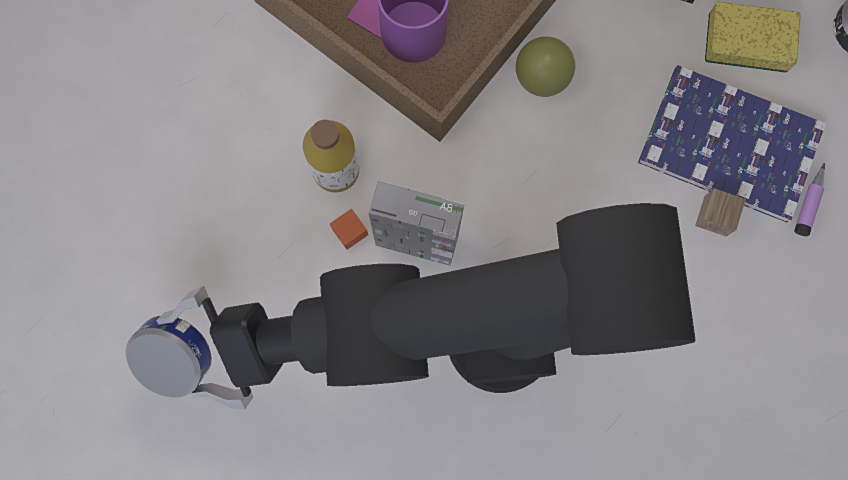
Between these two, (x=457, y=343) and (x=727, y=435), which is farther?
(x=727, y=435)

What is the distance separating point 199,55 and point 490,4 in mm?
374

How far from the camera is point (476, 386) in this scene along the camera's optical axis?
1.145 meters

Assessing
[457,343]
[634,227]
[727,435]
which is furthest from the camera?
[727,435]

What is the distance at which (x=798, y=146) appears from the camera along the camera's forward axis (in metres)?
1.208

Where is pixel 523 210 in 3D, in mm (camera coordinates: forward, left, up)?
(1206, -122, 36)

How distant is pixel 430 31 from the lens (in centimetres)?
115.4

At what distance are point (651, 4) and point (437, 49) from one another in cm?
28.3

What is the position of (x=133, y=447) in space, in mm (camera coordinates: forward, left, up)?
(1147, 338, -241)

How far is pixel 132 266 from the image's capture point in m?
1.189

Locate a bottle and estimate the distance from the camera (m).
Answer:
(331, 155), 1.091 m

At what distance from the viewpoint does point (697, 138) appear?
1.209 meters

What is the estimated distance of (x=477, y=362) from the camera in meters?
1.038

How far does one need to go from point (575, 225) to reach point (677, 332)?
0.364ft

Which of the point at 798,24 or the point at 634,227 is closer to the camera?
the point at 634,227

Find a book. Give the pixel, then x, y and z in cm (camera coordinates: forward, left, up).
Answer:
(732,143), at (120.8, -37.8, 11.8)

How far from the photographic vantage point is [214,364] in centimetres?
116.7

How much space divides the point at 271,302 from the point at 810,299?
0.648m

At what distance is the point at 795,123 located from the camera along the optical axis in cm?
121.4
